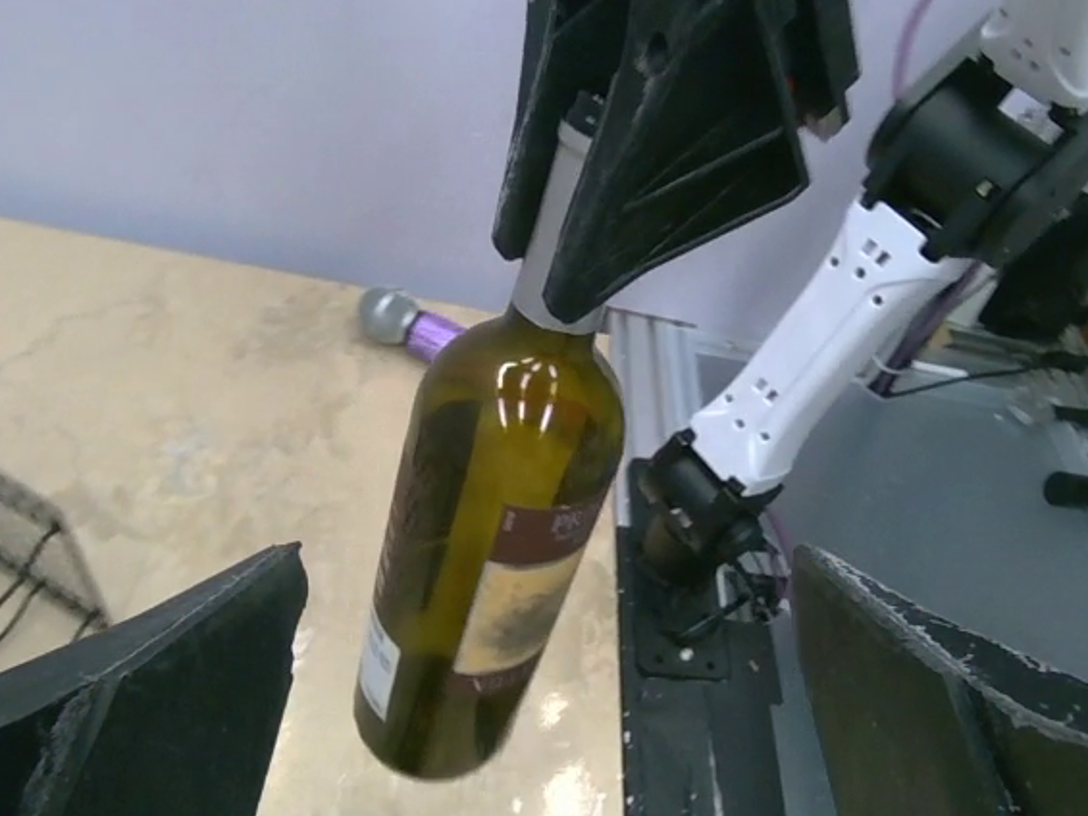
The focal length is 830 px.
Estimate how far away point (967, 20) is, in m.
0.621
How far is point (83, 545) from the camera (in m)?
0.562
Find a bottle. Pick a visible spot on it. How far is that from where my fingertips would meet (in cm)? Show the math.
Where the fingertips would meet: at (545, 564), depth: about 14.8 cm
Bottle: at (513, 451), depth: about 26.2 cm
Ahead = object depth - fingertip depth = 26.2 - 14.8 = 11.4 cm
Right of the fingertips: about -1.7 cm
Down from the fingertips: about -1.7 cm
Distance = sqrt(ahead^2 + right^2 + down^2) = sqrt(11.4^2 + (-1.7)^2 + (-1.7)^2) = 11.7 cm
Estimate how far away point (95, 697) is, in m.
0.084
